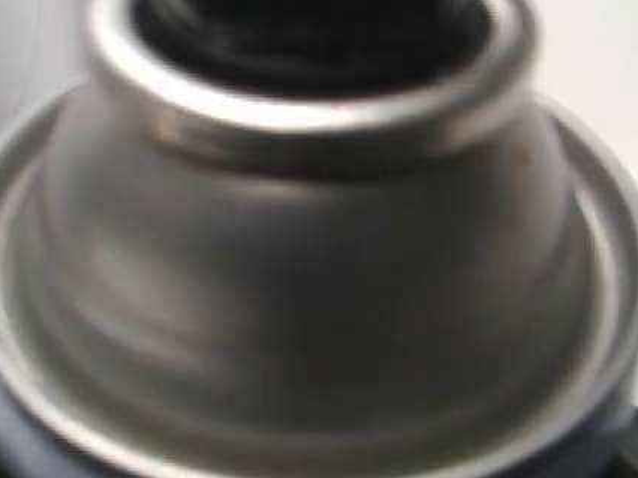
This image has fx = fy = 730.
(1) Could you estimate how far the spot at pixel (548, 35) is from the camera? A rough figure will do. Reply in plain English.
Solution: Looks like 381 millimetres.
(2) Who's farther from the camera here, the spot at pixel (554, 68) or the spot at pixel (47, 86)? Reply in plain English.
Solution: The spot at pixel (47, 86), it's more distant.
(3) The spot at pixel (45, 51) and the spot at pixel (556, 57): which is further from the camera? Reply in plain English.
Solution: The spot at pixel (45, 51) is the more distant one.
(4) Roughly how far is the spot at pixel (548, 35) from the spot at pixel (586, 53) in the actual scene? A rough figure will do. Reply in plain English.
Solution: Around 27 millimetres, point to point.
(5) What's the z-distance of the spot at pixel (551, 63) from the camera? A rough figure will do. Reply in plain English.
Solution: Around 373 millimetres.
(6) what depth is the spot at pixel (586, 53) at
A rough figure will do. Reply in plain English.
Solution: Maybe 361 millimetres.
